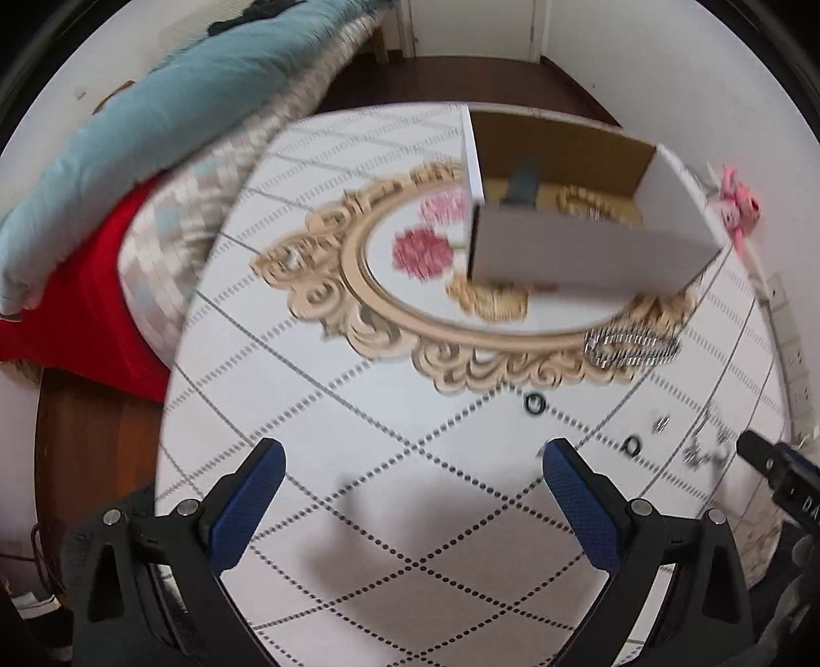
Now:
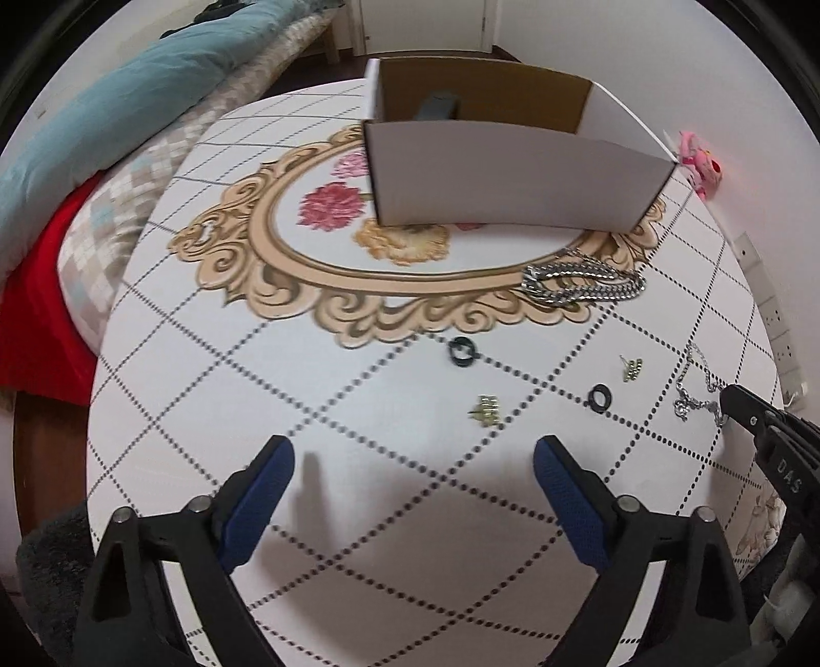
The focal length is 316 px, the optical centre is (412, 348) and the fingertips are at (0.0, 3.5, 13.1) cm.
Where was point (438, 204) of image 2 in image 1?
[524, 270]
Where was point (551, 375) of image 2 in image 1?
[598, 425]
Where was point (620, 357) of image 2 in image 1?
[652, 413]
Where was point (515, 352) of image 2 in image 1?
[574, 405]
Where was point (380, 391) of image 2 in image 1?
[469, 432]
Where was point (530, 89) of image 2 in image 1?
[600, 153]
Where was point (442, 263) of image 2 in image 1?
[521, 321]
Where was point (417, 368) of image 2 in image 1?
[500, 415]
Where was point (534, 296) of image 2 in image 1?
[593, 358]
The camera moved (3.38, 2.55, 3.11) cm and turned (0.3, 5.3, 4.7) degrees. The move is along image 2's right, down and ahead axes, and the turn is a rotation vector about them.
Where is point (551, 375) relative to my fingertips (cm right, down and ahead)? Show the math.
In image 1: (598, 425)
Lens distortion: too large to triangulate
Depth ≈ 13.9 cm
Right of the camera ≈ 6.6 cm
Down from the camera ≈ 1.3 cm
Offset = (right, down, depth) - fingertips = (6.6, 1.3, 13.9) - (0.0, 3.5, 13.1) = (6.6, -2.2, 0.8) cm
Between the fingers? no
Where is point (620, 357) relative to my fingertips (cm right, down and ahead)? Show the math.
In image 1: (652, 413)
Lens distortion: too large to triangulate
Depth ≈ 14.1 cm
Right of the camera ≈ 11.1 cm
Down from the camera ≈ 0.5 cm
Offset = (right, down, depth) - fingertips = (11.1, 0.5, 14.1) - (0.0, 3.5, 13.1) = (11.1, -3.0, 1.0) cm
Between the fingers? no
